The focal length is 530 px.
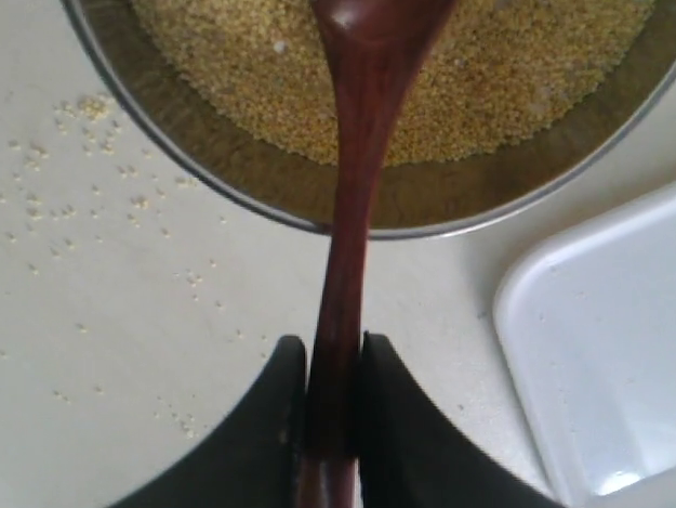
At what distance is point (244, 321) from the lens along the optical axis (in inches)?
8.37

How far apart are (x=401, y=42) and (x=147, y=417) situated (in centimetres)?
18.7

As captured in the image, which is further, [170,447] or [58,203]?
[170,447]

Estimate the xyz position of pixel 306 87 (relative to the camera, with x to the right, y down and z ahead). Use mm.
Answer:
(-8, -43, 137)

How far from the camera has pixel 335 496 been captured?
0.334ft

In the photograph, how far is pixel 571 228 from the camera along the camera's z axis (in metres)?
0.21

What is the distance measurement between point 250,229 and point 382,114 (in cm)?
9.7

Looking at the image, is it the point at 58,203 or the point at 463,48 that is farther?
the point at 58,203

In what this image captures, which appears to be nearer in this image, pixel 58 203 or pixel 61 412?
pixel 58 203

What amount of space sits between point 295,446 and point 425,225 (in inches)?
2.47

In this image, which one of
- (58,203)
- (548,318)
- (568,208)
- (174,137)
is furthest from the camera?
(548,318)

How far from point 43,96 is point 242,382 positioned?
0.427ft

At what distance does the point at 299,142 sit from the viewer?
144 mm

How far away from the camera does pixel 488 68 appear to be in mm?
139

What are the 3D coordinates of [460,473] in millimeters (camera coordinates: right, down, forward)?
(16, 28, 70)

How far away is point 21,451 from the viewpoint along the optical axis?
226mm

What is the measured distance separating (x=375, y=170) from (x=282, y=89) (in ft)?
0.14

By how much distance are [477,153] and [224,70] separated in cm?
7.1

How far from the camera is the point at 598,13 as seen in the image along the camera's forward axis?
128mm

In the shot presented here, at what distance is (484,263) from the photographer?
0.710 ft

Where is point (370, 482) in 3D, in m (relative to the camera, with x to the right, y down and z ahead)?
(0.006, 0.042, 0.100)

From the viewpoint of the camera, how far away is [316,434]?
0.10 m

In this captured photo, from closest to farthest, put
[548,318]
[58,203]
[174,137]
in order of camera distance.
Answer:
1. [174,137]
2. [58,203]
3. [548,318]
